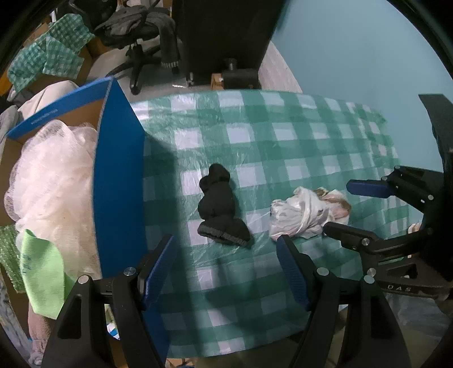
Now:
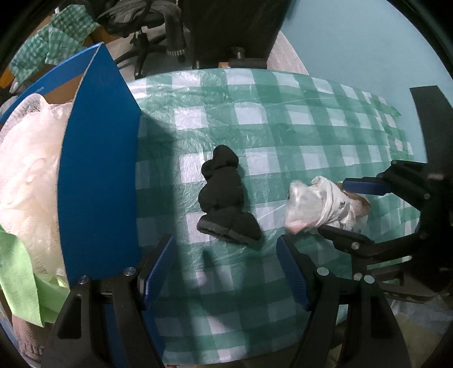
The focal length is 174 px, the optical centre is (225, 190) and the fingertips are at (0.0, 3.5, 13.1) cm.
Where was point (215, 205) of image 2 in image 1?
[212, 213]
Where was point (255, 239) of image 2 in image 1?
[245, 240]
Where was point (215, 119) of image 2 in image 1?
[210, 139]
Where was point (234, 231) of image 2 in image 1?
[227, 234]
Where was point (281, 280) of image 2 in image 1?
[271, 276]
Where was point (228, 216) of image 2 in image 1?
[222, 222]
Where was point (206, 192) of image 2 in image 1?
[204, 203]
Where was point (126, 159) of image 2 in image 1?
[134, 175]
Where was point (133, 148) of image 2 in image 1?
[139, 166]
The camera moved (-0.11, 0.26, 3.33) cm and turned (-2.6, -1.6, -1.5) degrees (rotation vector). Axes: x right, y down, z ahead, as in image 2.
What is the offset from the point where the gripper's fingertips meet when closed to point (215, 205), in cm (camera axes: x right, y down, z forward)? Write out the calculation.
Match in image 1: (212, 213)
Lens distortion: small
Without the rotation = (212, 213) rotated by (2.6, 1.6, 1.5) degrees = (216, 205)
Shift in x = 216 - 215 = 1 px, too small to triangulate
Depth by eye ≈ 13.3 cm
Right of the camera = (x - centre x) · depth / focal length = (215 - 225) · 13.3 / 174 = -0.8 cm
Down from the camera = (y - centre y) · depth / focal length = (205 - 190) · 13.3 / 174 = 1.1 cm
From the fingertips = (right, down, depth) - fingertips = (-0.8, 1.1, 13.3) - (0.0, 3.5, 13.1) = (-0.8, -2.4, 0.2) cm
Between the fingers? no
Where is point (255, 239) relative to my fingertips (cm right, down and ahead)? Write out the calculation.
Match in image 1: (245, 240)
Lens distortion: small
Without the rotation = (245, 240) rotated by (2.6, 1.6, 1.5) degrees = (248, 232)
Shift in x = 248 - 255 = -7 px, too small to triangulate
Depth by eye ≈ 13.9 cm
Right of the camera = (x - centre x) · depth / focal length = (255 - 225) · 13.9 / 174 = 2.4 cm
Down from the camera = (y - centre y) · depth / focal length = (239 - 190) · 13.9 / 174 = 3.9 cm
From the fingertips = (right, down, depth) - fingertips = (2.4, 3.9, 13.9) - (0.0, 3.5, 13.1) = (2.4, 0.4, 0.8) cm
Between the fingers? maybe
